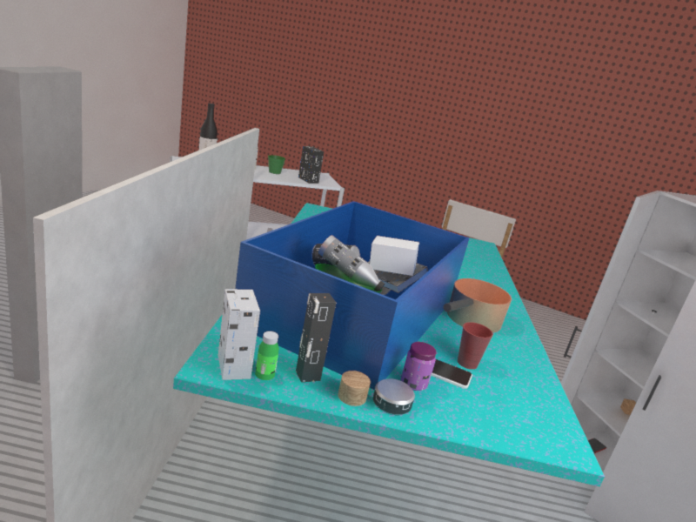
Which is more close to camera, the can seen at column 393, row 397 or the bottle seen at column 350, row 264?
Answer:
the can
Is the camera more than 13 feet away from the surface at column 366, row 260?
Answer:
nope
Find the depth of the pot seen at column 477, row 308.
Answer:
4.8 feet
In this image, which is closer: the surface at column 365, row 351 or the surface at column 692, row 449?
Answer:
the surface at column 365, row 351
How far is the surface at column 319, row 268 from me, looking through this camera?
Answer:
4.5 feet
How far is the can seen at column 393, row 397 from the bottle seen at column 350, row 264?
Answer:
1.2 feet
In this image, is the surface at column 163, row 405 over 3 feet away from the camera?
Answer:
yep
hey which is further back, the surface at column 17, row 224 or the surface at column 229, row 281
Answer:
the surface at column 229, row 281
